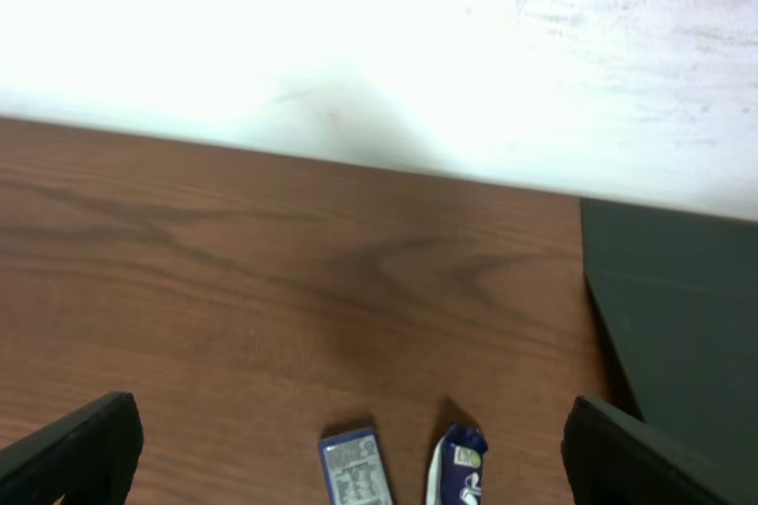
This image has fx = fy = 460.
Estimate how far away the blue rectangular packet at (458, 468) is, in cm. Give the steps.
True size ≈ 3.3 cm
Edges: (430, 465), (481, 471)
Size in the image = √((481 − 430)² + (471 − 465)²) = 51 px
Distance from the camera = focal length × true size / size in the image = 460 × 3.3 / 51 = 29.8 cm
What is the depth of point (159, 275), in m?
0.386
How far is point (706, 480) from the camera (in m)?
0.061
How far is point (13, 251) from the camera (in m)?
0.396
